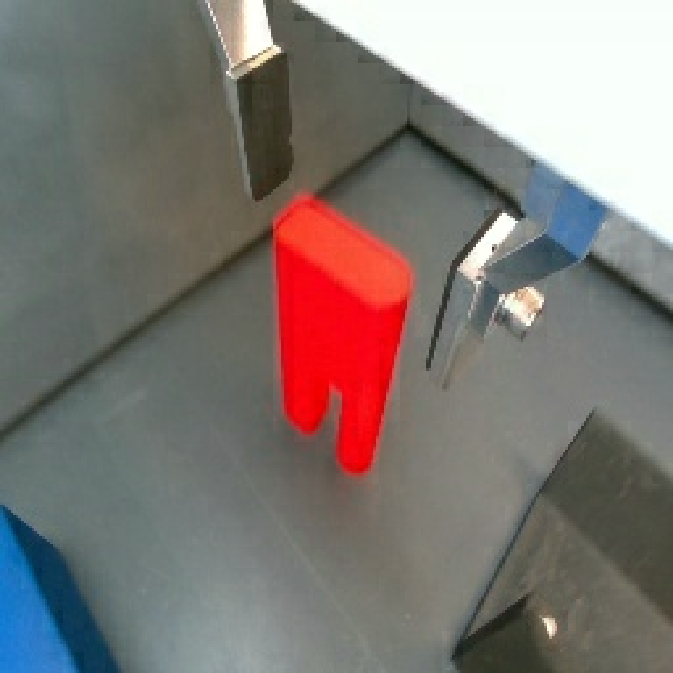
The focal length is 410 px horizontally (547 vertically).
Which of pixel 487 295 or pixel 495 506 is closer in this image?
pixel 487 295

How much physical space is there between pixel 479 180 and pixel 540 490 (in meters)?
0.202

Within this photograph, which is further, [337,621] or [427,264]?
[427,264]

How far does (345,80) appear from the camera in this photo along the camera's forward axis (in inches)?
12.43

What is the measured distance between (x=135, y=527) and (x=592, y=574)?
217 mm

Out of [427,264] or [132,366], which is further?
[427,264]

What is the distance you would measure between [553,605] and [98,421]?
0.236m

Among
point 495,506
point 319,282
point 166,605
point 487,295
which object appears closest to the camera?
point 487,295

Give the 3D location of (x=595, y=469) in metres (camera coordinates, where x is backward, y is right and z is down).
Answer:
(-0.193, 0.127, 0.047)

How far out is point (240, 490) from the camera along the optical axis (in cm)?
20.8

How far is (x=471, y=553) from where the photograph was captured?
0.649 feet

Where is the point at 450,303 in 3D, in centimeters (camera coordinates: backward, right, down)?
(-12.3, 3.7, -0.7)

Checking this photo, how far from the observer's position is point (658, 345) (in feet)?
0.863

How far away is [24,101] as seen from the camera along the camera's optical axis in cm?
20.8

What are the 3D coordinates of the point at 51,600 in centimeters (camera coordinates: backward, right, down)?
(-14.3, -9.8, 7.0)

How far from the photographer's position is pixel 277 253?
15.4cm

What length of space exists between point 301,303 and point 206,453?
9.5 centimetres

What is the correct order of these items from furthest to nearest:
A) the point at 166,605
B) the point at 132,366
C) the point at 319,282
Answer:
the point at 132,366 > the point at 166,605 > the point at 319,282

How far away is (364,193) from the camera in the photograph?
32.2cm

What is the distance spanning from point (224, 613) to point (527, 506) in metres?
0.154

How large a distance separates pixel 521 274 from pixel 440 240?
0.207 metres

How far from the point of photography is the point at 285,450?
0.717 ft

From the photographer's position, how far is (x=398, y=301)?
136 millimetres
